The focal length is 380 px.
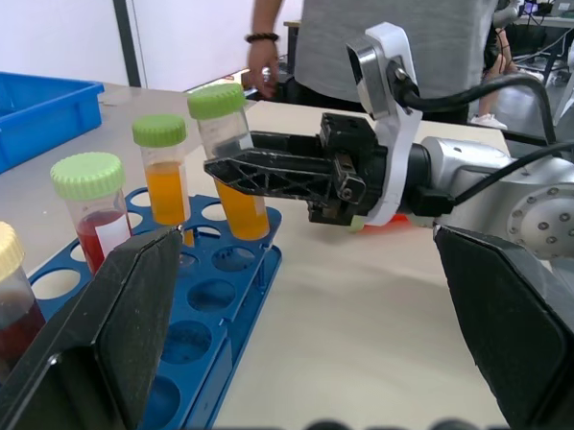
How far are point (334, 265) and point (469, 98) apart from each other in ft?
0.54

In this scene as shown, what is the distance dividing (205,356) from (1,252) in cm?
9.7

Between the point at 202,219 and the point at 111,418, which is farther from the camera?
the point at 202,219

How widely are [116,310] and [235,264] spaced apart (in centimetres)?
18.7

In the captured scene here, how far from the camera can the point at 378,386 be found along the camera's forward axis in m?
0.21

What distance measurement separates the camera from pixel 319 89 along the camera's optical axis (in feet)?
2.69

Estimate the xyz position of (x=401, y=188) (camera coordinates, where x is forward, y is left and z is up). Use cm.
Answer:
(22.1, -6.6, 1.5)

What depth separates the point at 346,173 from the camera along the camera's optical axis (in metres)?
0.20

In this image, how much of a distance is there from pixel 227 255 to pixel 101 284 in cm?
19.0

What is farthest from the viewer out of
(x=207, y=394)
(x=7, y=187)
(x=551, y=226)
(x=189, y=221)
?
(x=7, y=187)

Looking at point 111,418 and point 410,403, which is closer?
point 111,418

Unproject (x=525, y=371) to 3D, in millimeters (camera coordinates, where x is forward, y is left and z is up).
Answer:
(68, -43, -28)

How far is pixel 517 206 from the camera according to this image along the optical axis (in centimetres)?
22.4

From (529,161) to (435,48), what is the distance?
1.928 ft

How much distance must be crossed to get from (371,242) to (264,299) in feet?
0.39

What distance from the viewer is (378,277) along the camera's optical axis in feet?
0.97

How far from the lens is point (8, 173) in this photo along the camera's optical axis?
0.44 meters

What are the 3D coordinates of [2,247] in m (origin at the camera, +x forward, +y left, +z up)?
(0.136, 0.105, -0.012)

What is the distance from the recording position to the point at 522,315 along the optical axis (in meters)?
0.07

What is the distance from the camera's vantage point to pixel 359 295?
277 mm

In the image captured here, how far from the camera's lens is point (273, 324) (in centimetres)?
25.5

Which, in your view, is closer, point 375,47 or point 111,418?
point 111,418

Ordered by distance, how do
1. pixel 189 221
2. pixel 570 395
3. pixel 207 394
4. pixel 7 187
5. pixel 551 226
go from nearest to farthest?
pixel 570 395 → pixel 207 394 → pixel 551 226 → pixel 189 221 → pixel 7 187
